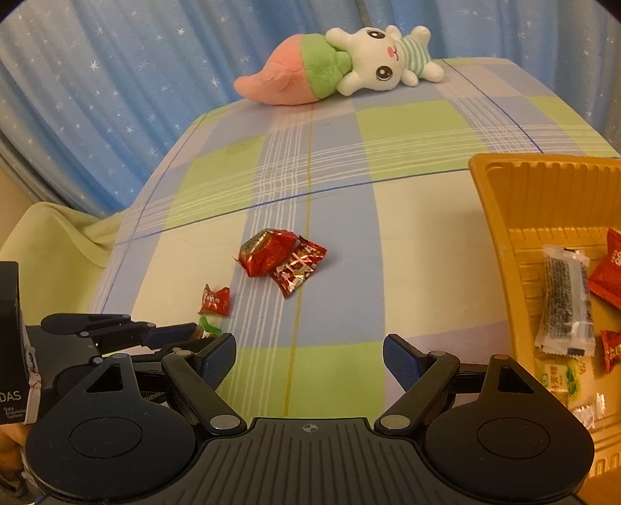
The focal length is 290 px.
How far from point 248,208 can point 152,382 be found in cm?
28.7

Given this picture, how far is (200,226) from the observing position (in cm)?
35.6

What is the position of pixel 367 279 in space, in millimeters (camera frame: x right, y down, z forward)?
(48, 9, 237)

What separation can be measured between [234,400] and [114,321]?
0.120 meters

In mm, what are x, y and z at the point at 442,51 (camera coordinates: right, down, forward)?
(319, -522, 497)

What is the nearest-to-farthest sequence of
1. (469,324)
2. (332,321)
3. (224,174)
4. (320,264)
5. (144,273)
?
(469,324) → (332,321) → (320,264) → (144,273) → (224,174)

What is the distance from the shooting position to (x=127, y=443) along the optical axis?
4.3cm

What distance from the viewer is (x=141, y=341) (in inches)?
8.14

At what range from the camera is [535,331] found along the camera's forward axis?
161mm

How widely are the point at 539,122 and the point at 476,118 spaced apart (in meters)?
0.101

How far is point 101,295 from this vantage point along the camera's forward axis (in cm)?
35.8

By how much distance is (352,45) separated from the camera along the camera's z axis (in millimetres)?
368

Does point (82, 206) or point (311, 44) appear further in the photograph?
point (82, 206)

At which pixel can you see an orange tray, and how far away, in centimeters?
(500,217), 15.3 centimeters

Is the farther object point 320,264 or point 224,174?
point 224,174

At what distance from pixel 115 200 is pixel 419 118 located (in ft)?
3.816

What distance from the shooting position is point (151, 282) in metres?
0.328

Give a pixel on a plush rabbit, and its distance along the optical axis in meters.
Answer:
[388,62], 0.369 meters

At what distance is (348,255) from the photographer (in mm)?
256
